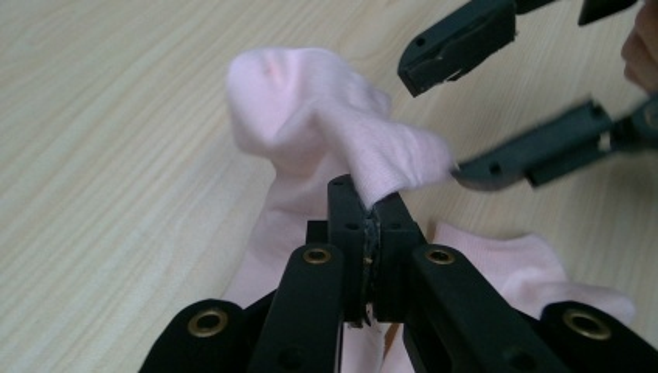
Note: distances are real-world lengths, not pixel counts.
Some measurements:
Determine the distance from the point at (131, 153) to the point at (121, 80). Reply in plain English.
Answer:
Measured in 3D, the distance from the point at (131, 153) to the point at (121, 80) is 2.2 inches.
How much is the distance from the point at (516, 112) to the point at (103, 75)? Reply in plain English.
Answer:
Going straight from the point at (516, 112) to the point at (103, 75) covers 10.6 inches.
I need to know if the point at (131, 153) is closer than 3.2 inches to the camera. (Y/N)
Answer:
N
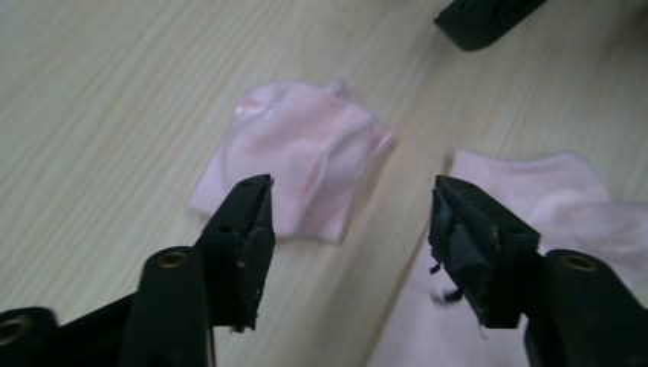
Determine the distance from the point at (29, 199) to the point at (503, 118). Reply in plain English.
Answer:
Measured in 3D, the distance from the point at (29, 199) to the point at (503, 118) is 10.5 inches.
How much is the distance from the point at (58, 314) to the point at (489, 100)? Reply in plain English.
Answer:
Going straight from the point at (58, 314) to the point at (489, 100) covers 9.8 inches.
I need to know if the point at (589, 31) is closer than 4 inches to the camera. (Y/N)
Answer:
N
